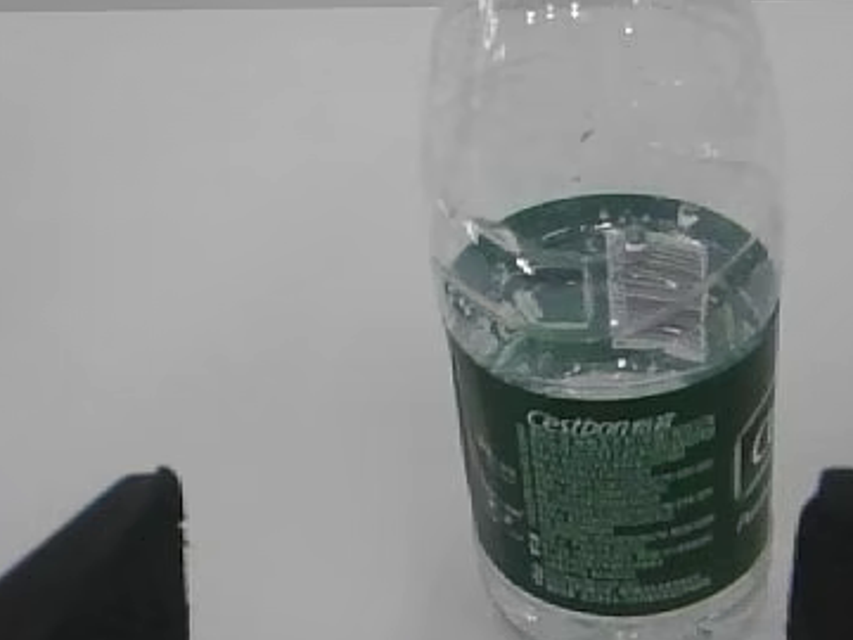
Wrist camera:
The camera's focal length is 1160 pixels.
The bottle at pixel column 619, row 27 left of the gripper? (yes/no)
No
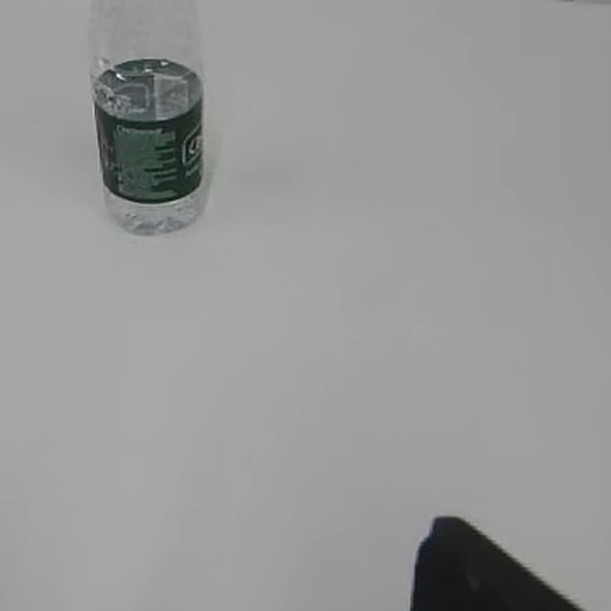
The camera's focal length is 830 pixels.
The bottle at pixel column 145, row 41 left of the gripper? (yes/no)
Yes
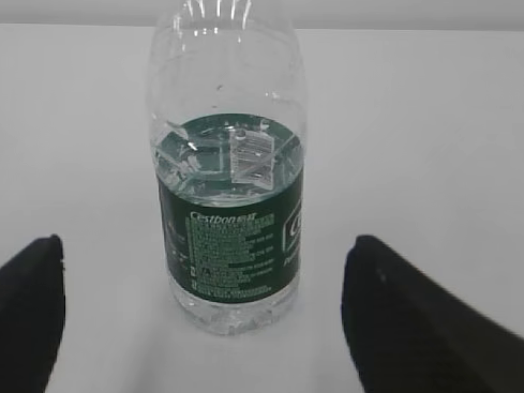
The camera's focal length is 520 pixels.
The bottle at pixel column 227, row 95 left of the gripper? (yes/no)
No
